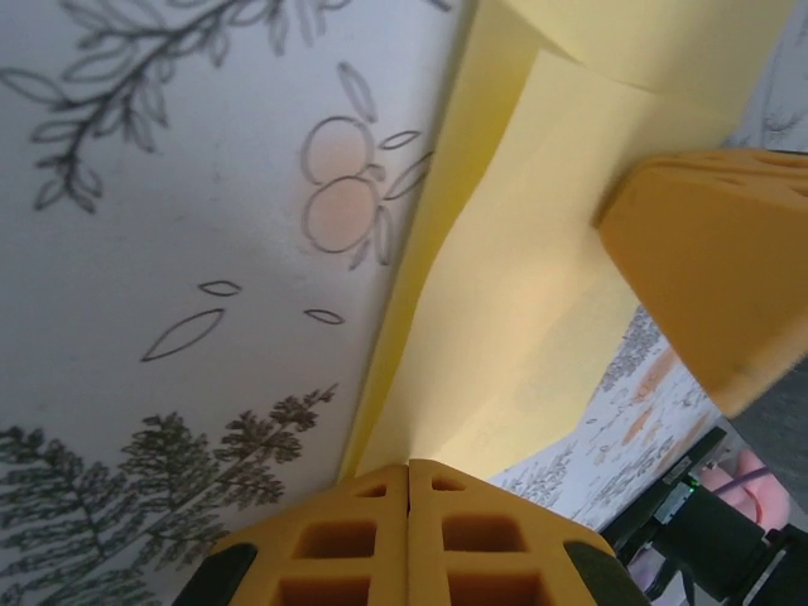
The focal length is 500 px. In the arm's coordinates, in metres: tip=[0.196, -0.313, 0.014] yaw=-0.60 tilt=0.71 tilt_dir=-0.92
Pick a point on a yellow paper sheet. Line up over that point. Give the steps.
Yellow paper sheet: at (498, 341)
Spot straight below the gripper: (390, 469)
Error right in the picture: about 0.026 m
Error up in the picture: about 0.018 m
Picture right, in the arm's axes = (cos(yaw), sin(yaw)) = (cos(-0.60), sin(-0.60)) = (0.825, -0.565)
Picture up, in the arm's axes = (-sin(yaw), cos(yaw)) = (0.565, 0.825)
Move = error right * picture right + error up * picture up = 0.026 * (0.825, -0.565) + 0.018 * (0.565, 0.825) = (0.032, 0.000) m
Target = tip + move = (0.196, -0.313) + (0.032, 0.000) = (0.228, -0.313) m
Distance to move = sqrt(0.032^2 + 0.000^2) = 0.032 m
Lined up to begin with (within 0.02 m)? 0.032 >= 0.02, so no
